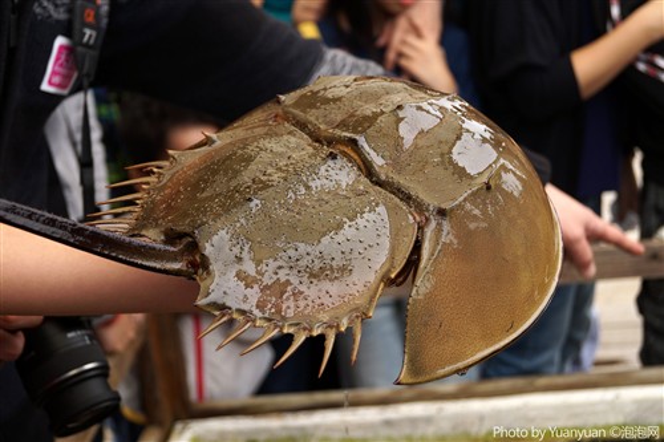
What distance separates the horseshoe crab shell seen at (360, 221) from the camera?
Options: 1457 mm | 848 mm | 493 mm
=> 848 mm
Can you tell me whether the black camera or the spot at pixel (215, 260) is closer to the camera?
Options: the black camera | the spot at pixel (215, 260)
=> the spot at pixel (215, 260)
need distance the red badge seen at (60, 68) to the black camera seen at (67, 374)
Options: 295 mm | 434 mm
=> 295 mm
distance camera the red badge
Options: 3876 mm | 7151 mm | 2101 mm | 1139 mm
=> 1139 mm
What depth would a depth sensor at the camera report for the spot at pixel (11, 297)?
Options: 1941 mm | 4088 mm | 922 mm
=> 922 mm
